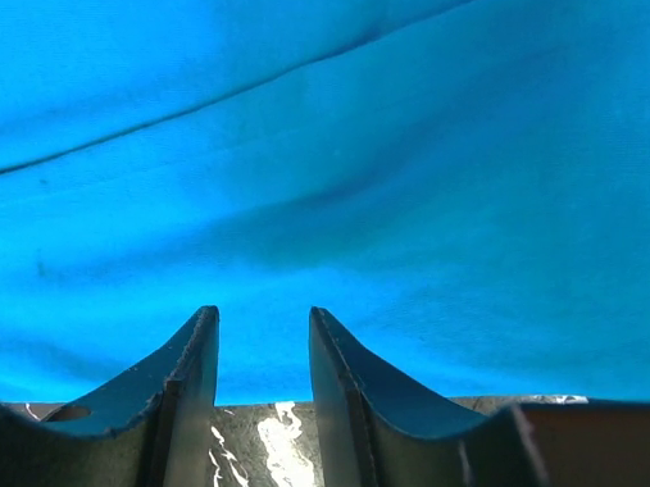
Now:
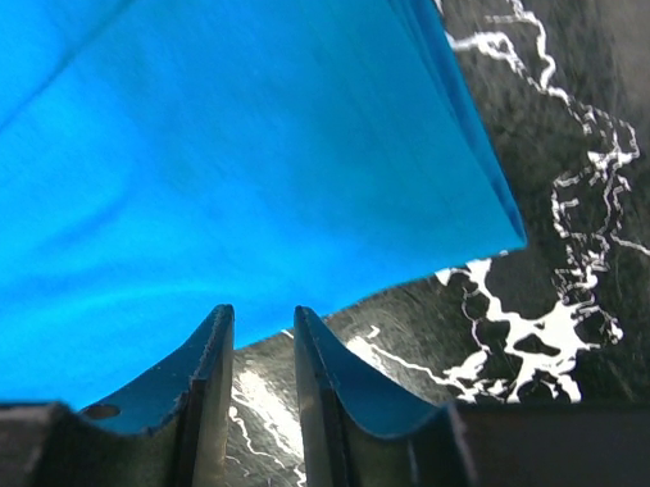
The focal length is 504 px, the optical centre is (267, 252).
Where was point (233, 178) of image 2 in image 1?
hidden
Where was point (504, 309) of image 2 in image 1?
out of view
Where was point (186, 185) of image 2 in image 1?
hidden
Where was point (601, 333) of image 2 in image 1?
out of view
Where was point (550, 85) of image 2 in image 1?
out of view
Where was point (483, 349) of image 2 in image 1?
out of view
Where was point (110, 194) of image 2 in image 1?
hidden
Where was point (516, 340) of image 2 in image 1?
out of view
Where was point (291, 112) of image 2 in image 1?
hidden
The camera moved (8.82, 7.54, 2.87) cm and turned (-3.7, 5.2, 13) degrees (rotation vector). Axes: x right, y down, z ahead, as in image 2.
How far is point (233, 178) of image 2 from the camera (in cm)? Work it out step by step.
Same point in image 1: hidden, so can't triangulate
Depth by eye ≈ 16.9 cm
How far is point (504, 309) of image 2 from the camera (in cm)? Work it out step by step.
Same point in image 1: out of view, so can't triangulate
Depth by eye ≈ 18.6 cm
